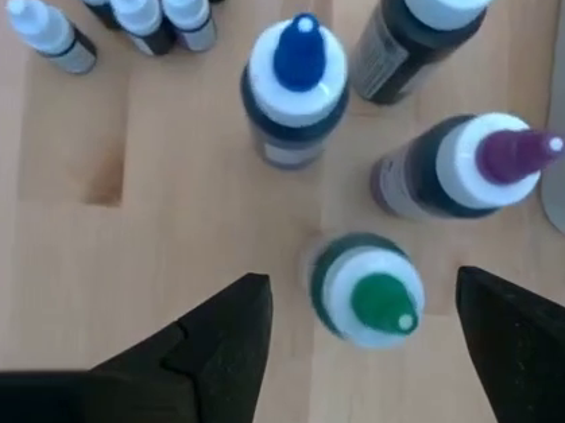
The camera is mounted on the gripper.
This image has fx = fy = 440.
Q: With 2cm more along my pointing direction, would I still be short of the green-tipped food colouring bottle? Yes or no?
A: no
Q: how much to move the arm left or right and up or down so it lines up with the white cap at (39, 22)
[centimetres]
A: 11.8cm to the left and 6.4cm up
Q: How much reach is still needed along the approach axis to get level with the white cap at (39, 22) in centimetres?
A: approx. 8.2cm
